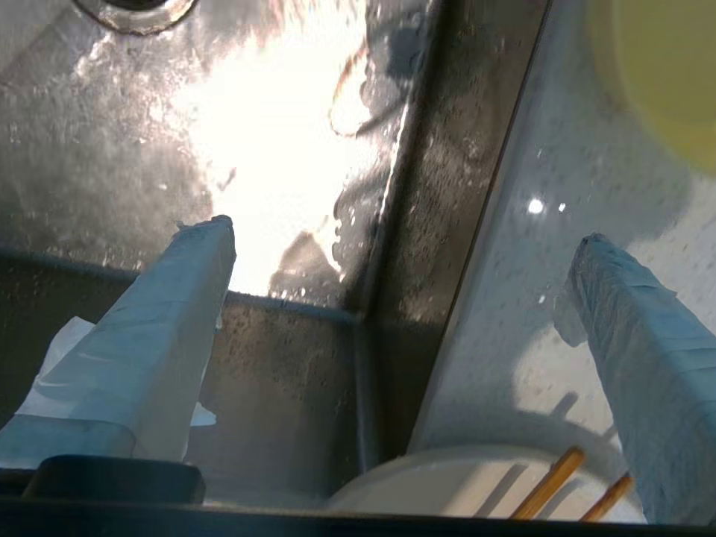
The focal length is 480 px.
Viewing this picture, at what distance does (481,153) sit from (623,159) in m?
0.060

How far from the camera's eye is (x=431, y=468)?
22.6cm

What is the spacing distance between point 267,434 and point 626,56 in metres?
0.290

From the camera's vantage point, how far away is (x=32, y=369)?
1.120ft

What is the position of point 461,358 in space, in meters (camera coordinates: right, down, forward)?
(0.050, 0.043, 0.232)

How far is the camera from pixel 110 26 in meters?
0.370

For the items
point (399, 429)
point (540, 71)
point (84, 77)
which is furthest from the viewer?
point (84, 77)

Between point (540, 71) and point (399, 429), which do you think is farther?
point (399, 429)

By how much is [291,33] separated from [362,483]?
1.059 feet

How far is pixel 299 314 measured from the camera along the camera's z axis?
44.2 cm

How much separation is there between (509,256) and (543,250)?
1.5cm

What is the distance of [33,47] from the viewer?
14.74 inches

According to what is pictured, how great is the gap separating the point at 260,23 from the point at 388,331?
256 mm

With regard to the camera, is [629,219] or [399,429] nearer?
[629,219]

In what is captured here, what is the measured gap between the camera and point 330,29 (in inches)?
14.55

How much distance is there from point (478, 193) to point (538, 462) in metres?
0.132

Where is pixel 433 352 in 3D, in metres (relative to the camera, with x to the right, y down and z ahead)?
(0.038, 0.042, 0.244)

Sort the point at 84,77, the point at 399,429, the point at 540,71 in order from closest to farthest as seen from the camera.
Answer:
the point at 540,71, the point at 399,429, the point at 84,77

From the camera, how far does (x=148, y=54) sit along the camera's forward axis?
1.239 ft

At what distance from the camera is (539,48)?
0.186 meters

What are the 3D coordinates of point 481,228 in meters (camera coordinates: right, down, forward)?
(0.054, -0.018, 0.212)

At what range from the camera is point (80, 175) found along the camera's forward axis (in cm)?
41.5
